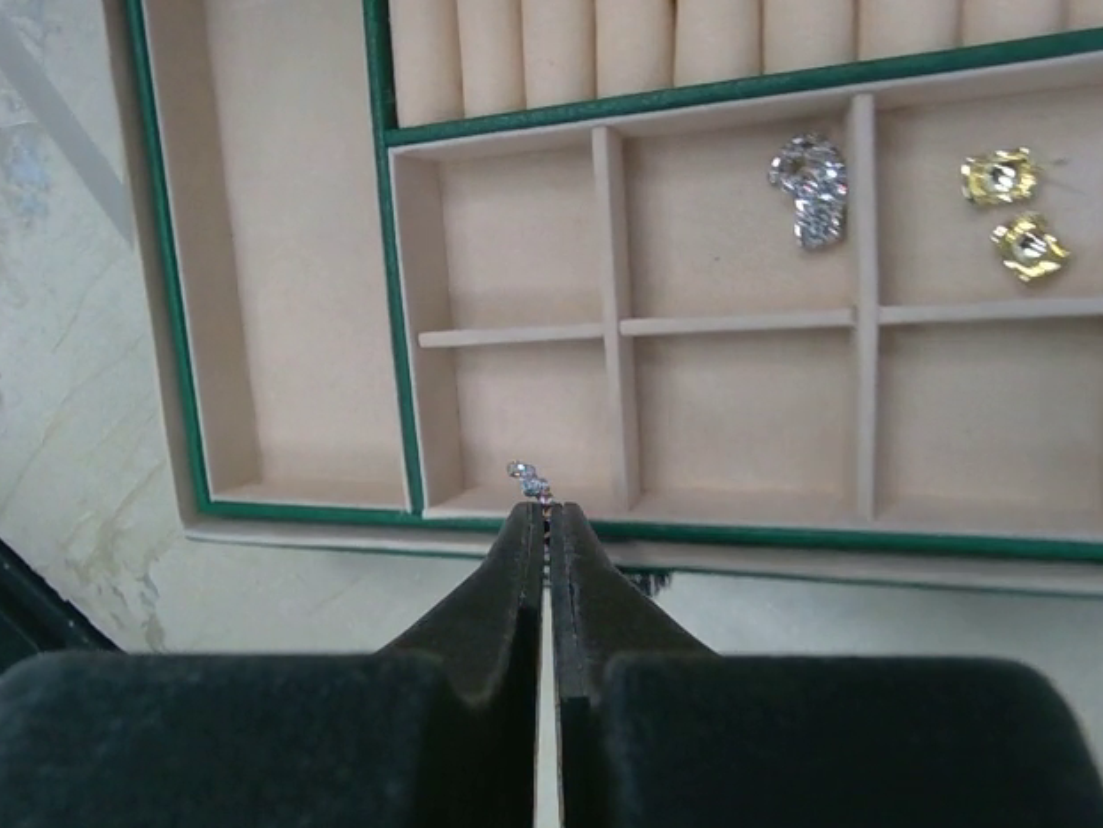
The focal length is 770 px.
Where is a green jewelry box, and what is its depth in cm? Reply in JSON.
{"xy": [470, 293], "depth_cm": 18.2}
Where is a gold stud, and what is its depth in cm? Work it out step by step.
Location: (1034, 256)
Edges: (1016, 218), (1045, 275)
Size in the image = sqrt((1045 - 1016)^2 + (275 - 218)^2) = 64 px
True size ≈ 1.2 cm
Distance from the camera = focal length * true size / size in the image = 770 * 1.2 / 64 = 14.4 cm
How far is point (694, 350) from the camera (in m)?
0.17
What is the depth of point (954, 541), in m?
0.14
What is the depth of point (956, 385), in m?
0.15
